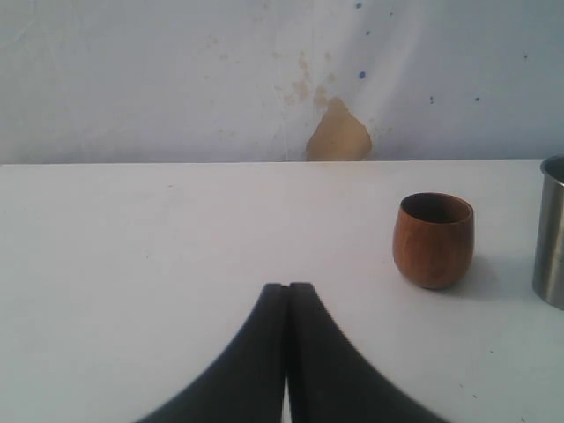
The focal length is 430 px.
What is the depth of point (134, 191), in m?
0.632
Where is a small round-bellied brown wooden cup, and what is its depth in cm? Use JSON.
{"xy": [434, 233], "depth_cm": 37.8}
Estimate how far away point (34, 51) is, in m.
0.661
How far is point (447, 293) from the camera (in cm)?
41.1
